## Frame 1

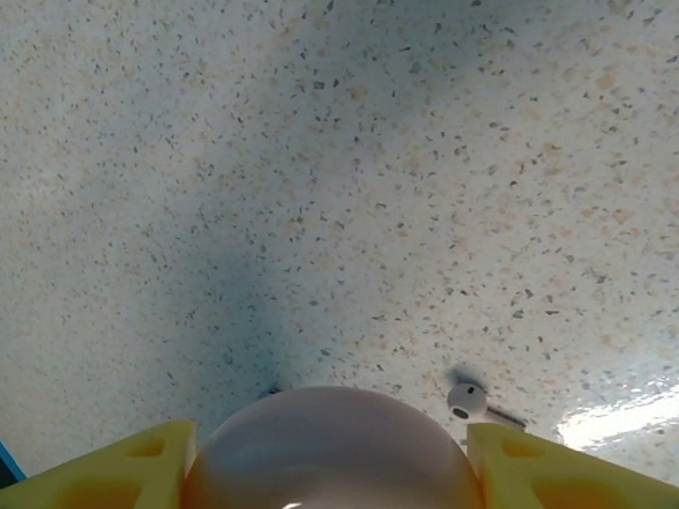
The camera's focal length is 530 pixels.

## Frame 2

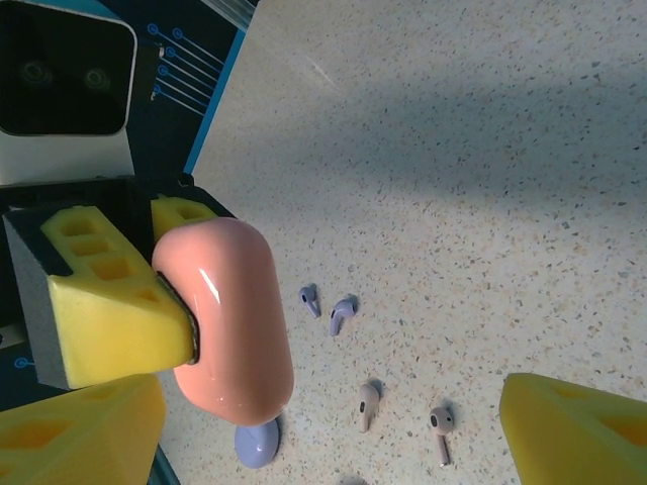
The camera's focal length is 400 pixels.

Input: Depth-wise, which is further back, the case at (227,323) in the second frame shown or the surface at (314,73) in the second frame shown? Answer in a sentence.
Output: My answer is the surface at (314,73) in the second frame shown.
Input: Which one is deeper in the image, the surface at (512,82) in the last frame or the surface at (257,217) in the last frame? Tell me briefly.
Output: The surface at (257,217) in the last frame, I'd say.
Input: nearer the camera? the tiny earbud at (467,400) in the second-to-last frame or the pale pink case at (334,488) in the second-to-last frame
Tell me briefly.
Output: The pale pink case.
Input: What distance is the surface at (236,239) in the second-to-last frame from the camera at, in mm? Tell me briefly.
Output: Close to 258 mm.
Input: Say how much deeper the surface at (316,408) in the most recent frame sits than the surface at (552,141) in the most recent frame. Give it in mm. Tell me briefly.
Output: by 73 mm
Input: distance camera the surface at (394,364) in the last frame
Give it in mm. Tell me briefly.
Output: Close to 282 mm.
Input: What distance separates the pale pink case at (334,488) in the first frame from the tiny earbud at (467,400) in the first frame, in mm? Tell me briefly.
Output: About 147 mm.
